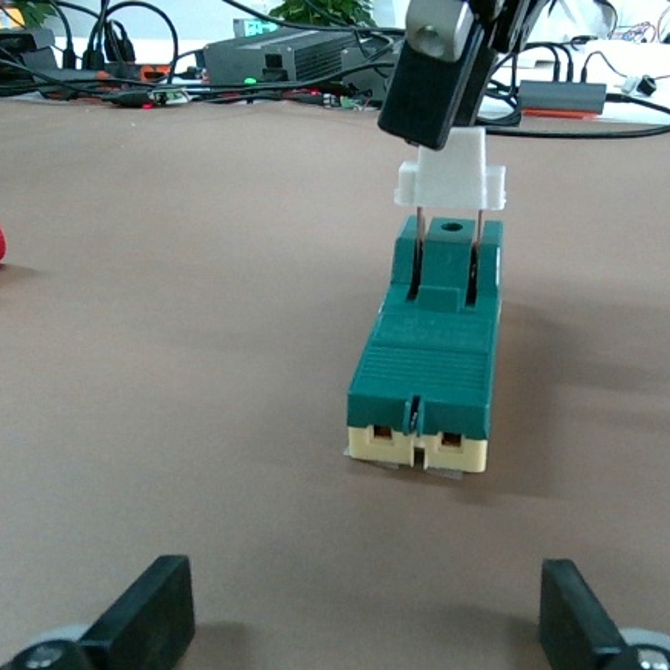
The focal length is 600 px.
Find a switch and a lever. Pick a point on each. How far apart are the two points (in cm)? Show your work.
Switch: pixel (430, 357), depth ≈ 19.6 cm
Lever: pixel (451, 174), depth ≈ 21.7 cm
Difference across the image ≈ 6.8 cm
Depth difference = 21.7 - 19.6 = 2.1 cm
Total distance = sqrt(difference across the image^2 + depth difference^2) = sqrt(6.8^2 + 2.1^2) = 7.1 cm
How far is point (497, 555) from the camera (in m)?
0.16
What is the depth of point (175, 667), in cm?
13.8
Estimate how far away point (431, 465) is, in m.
0.19
